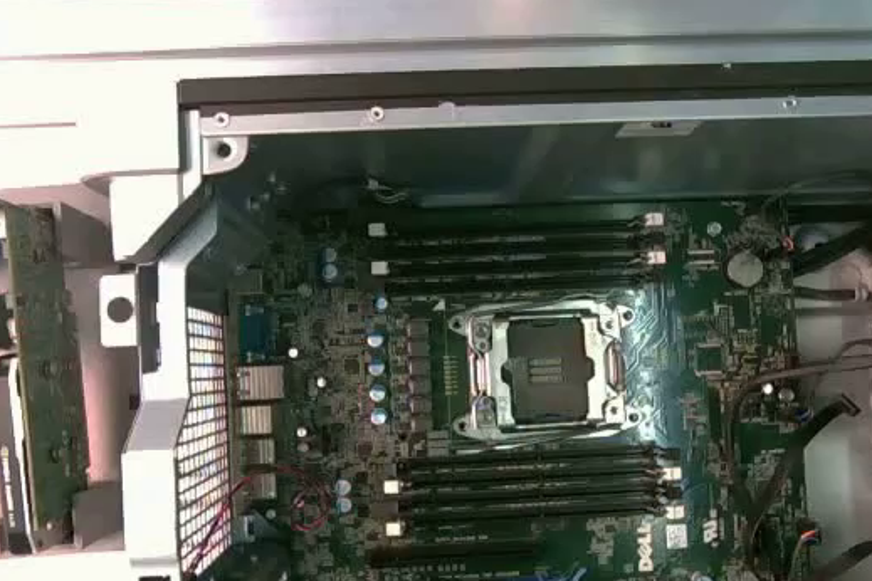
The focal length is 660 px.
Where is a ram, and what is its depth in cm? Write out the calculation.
Position in the image: (49, 380)
Opposite edges: (33, 206), (65, 542)
Size in the image = √((65 − 33)² + (542 − 206)²) = 338 px
Actual size ≈ 16.4 cm
Depth = focal length × actual size / size in the image = 660 × 16.4 / 338 = 32.0 cm
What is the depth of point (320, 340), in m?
0.36
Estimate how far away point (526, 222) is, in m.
0.36
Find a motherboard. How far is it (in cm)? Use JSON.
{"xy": [708, 361], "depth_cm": 36.4}
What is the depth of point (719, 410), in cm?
36.4
